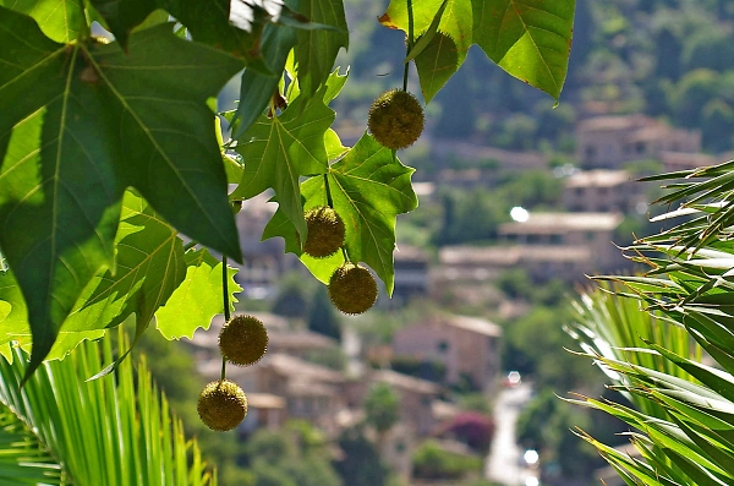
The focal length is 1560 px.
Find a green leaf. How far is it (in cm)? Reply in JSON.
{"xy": [170, 130], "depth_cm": 62.0}
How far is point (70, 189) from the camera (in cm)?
61.5
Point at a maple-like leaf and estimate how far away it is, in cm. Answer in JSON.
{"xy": [359, 208], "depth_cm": 87.2}
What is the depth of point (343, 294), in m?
0.834
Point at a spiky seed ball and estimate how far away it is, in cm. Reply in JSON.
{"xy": [395, 119], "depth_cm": 78.7}
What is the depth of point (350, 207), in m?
0.873
